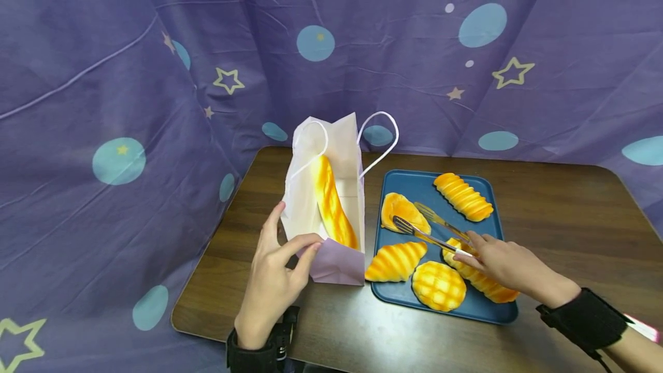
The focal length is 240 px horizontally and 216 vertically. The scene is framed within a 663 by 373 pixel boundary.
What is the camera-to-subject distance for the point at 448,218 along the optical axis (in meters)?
0.590

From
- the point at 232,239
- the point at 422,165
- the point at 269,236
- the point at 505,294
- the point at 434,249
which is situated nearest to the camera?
the point at 269,236

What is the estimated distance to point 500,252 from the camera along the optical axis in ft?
1.311

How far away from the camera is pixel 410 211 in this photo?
559mm

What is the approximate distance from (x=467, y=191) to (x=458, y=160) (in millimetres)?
172

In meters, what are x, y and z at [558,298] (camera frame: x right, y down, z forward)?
(0.311, 0.167, 0.326)

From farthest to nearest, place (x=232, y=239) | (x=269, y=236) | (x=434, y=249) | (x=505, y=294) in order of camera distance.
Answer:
(x=232, y=239) > (x=434, y=249) > (x=505, y=294) > (x=269, y=236)

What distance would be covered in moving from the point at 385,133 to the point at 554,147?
0.420 metres

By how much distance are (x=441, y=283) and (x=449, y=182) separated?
27.6 cm

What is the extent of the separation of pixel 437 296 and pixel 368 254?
0.160m

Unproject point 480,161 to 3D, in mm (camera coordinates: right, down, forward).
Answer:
(450, -80, 709)

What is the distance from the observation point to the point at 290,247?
300 mm

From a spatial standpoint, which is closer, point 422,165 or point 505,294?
point 505,294

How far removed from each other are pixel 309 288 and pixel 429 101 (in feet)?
1.789

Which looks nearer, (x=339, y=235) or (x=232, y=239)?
(x=339, y=235)

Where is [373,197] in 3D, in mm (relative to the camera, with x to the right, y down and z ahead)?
(125, 32, 647)

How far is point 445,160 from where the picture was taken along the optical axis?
2.390 feet

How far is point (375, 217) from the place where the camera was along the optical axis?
611 millimetres

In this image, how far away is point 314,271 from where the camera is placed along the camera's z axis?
0.460 m

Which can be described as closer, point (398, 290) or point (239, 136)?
point (398, 290)

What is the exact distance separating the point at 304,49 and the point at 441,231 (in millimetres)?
519

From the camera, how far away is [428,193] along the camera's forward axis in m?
0.637

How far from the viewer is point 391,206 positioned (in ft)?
1.946
